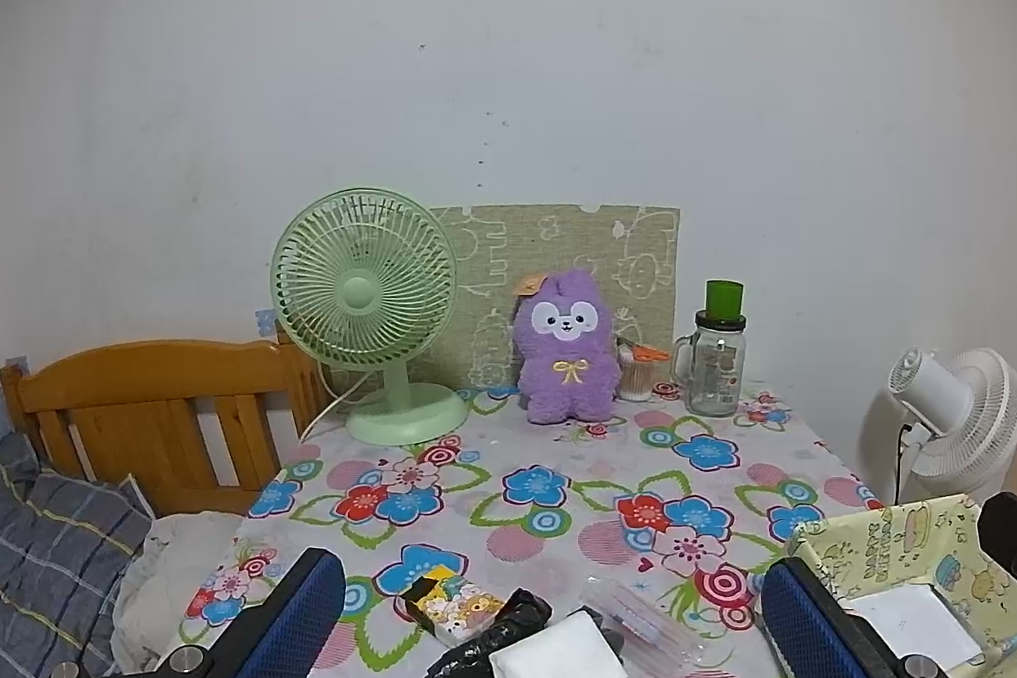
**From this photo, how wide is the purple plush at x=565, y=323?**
129 mm

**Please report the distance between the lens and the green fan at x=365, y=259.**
491 mm

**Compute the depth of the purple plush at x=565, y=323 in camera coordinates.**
678 mm

